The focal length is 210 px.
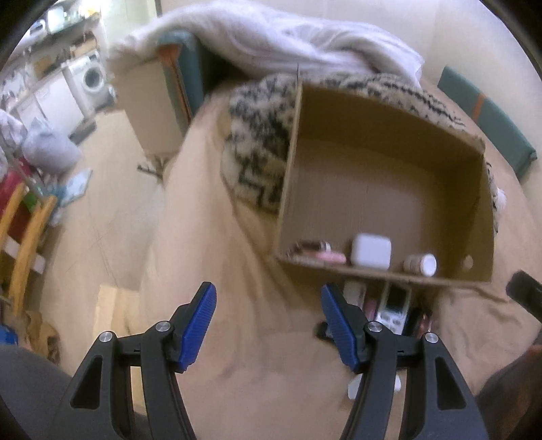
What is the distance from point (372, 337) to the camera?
0.220ft

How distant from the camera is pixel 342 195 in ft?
0.86

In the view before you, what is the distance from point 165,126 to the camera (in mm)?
690

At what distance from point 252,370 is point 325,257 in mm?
147

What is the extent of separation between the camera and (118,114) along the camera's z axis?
138.1 centimetres

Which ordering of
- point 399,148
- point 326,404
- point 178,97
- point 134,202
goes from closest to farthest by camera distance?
point 326,404
point 399,148
point 178,97
point 134,202

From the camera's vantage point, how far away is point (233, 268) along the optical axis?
23.6 centimetres

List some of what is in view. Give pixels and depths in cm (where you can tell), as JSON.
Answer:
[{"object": "box", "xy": [287, 190], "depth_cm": 16.4}, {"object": "washing machine", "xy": [91, 76]}, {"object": "wooden rack", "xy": [30, 242]}, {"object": "remote", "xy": [393, 305], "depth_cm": 20.6}]

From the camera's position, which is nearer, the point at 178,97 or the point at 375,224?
the point at 375,224

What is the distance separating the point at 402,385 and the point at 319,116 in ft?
1.15

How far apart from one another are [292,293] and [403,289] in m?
0.14

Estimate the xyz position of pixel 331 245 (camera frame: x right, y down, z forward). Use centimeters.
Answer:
(7.7, 1.9, 25.0)

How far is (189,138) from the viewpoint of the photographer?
38.6 centimetres

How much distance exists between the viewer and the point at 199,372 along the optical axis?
177 millimetres

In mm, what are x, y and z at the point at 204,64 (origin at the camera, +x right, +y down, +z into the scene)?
(-161, -414, 379)

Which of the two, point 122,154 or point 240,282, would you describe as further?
point 122,154

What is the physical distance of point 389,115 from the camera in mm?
187

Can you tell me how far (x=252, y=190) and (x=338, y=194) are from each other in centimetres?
11.3
